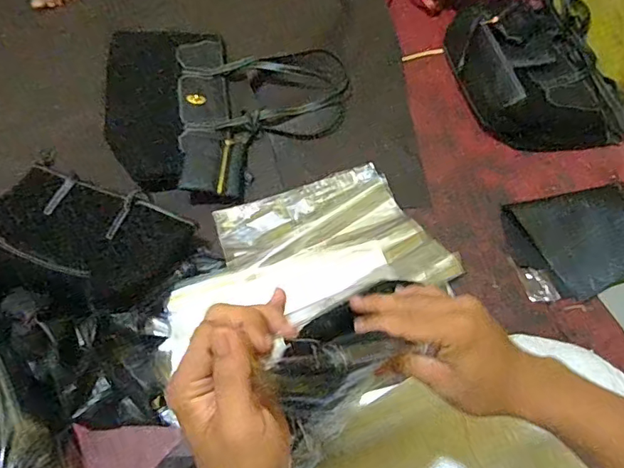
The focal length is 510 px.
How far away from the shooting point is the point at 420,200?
0.933 meters

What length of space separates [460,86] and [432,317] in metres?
0.842

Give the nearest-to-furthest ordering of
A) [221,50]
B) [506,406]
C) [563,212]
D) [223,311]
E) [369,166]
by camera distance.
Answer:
1. [223,311]
2. [506,406]
3. [563,212]
4. [369,166]
5. [221,50]

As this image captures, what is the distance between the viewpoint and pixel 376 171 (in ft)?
3.150

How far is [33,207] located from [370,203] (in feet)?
1.946

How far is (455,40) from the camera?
1.103 metres

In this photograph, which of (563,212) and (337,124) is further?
(337,124)

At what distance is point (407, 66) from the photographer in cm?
111.3

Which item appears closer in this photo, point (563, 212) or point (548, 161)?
point (563, 212)

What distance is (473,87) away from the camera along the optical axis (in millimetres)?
1039

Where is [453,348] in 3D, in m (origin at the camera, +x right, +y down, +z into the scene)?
(0.098, 0.079, 0.337)

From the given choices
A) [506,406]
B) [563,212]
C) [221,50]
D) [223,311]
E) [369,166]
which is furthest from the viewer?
[221,50]

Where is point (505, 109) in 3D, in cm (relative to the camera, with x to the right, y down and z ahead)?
(38.8, -24.7, 99.8)

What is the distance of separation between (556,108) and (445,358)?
833mm

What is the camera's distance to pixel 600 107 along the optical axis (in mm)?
1001

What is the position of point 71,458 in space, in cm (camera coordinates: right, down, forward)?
(-33.9, 32.0, 72.7)

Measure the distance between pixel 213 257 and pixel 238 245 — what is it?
5.0 cm

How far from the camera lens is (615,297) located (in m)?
0.807

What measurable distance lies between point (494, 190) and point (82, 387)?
751 millimetres

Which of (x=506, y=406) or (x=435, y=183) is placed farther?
(x=435, y=183)

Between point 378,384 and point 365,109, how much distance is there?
0.783 metres

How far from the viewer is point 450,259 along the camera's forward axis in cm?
83.1

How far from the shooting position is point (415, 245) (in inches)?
34.23
